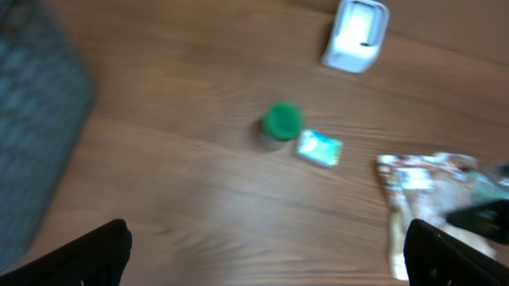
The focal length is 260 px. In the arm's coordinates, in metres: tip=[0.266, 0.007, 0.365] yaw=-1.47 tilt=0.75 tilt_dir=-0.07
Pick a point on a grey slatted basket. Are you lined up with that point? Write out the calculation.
Grey slatted basket: pixel (46, 86)
Going straight down, the gripper lands at: (219, 220)
Offset right in the image ≈ -0.227 m
Offset up in the image ≈ 0.158 m
Image right, in the arm's axes = (cos(yaw), sin(yaw)) = (cos(-1.47), sin(-1.47)) = (0.101, -0.995)
Image up, in the arm's axes = (-sin(yaw), cos(yaw)) = (0.995, 0.101)
Move = offset right * image right + offset up * image up = -0.227 * (0.101, -0.995) + 0.158 * (0.995, 0.101) = (0.134, 0.242) m
Goal = tip + move = (0.266, 0.007) + (0.134, 0.242) = (0.400, 0.249) m
Length of the move = sqrt(0.134^2 + 0.242^2) = 0.277 m
Lined up (within 0.02 m)? 0.277 >= 0.02, so no
